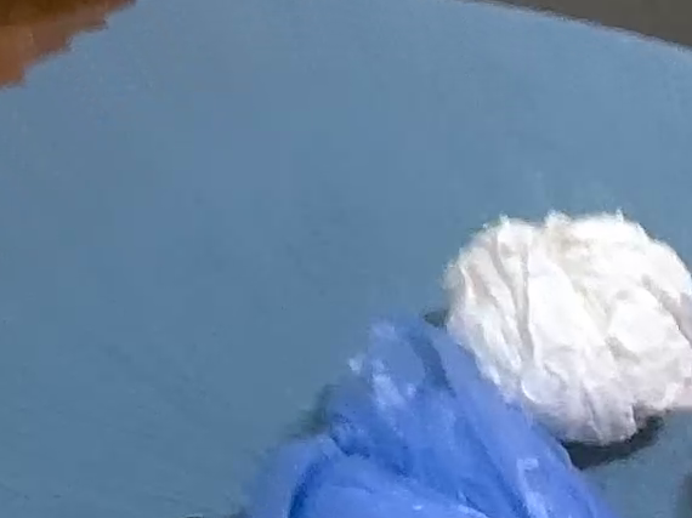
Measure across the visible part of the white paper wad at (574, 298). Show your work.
Physical span ≈ 4.6 cm
Endpoints: (570, 216), (583, 443)
Apparent span = √((583 - 570)² + (443 - 216)²) = 227 px
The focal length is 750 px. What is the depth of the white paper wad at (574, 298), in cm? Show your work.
Depth = focal length × physical span / apparent span = 750 × 4.6 / 227 = 15.2 cm
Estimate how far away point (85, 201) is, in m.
0.218
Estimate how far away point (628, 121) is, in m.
0.287
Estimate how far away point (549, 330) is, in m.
0.139
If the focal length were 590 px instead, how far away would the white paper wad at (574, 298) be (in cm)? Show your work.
Depth = focal length × physical span / apparent span = 590 × 4.6 / 227 = 12.0 cm
